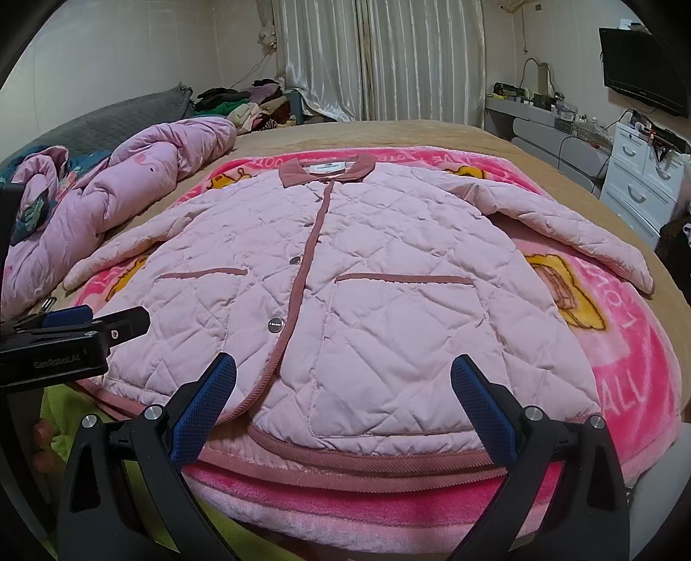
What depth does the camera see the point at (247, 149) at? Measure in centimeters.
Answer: 116.8 cm
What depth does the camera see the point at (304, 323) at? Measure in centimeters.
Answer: 22.6 cm
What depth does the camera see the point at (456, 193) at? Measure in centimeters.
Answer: 41.5 cm
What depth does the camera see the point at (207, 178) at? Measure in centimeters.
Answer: 77.8 cm
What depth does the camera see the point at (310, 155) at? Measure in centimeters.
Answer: 78.5 cm
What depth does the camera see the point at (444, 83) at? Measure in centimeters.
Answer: 200.2 cm
